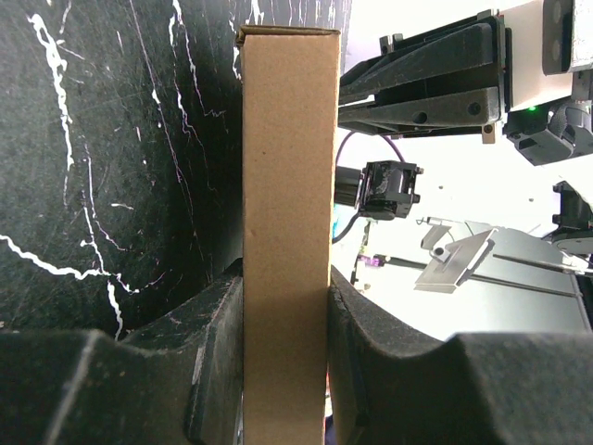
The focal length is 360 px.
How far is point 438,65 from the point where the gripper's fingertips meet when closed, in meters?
0.166

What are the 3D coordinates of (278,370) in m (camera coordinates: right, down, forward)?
(-0.004, 0.050, 0.125)

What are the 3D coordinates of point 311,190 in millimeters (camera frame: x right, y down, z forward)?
(7, -11, 112)

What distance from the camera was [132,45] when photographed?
0.087 meters

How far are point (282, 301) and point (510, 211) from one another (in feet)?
1.760

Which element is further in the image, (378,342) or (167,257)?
(167,257)

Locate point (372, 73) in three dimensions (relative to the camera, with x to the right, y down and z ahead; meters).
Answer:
(0.055, -0.101, 0.241)

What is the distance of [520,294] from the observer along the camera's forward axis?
3.873 meters

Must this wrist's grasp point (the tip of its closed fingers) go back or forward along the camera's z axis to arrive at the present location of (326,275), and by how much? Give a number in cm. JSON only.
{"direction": "back", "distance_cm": 3.1}

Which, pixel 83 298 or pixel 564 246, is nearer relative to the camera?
pixel 83 298

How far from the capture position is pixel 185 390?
61 millimetres

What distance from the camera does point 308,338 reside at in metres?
0.123

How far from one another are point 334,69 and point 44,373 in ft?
0.328

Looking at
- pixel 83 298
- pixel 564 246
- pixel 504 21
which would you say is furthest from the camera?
pixel 564 246

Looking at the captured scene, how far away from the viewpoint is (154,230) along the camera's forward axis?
0.373 feet

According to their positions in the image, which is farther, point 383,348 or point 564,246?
point 564,246

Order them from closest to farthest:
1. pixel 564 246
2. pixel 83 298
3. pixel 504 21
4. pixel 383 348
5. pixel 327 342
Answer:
pixel 383 348 → pixel 83 298 → pixel 327 342 → pixel 504 21 → pixel 564 246

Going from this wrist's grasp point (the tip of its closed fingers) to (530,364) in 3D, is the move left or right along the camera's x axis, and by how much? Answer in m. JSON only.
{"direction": "right", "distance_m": 0.023}

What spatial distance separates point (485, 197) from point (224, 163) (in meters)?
0.500

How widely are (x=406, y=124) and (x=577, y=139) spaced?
0.169 m

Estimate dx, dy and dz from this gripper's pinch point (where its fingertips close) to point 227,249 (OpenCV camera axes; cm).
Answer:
(-3.1, -0.6, 4.1)

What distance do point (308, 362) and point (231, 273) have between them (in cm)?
4.1

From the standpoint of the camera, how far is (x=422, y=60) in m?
0.225

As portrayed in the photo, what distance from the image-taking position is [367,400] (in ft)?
0.219

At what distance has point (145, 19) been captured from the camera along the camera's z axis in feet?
0.295

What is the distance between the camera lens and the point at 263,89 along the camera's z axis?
0.103 meters

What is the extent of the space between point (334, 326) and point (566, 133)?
319 mm
